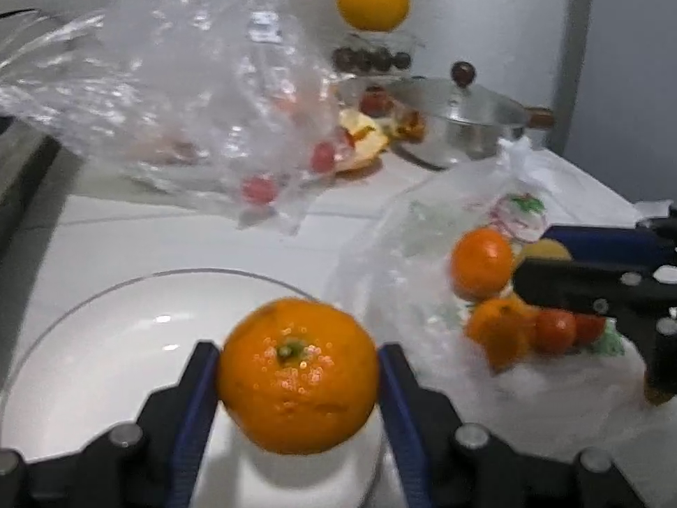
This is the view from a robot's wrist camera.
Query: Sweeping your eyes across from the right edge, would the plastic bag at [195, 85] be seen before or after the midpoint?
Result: after
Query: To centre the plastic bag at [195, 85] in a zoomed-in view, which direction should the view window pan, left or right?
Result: left
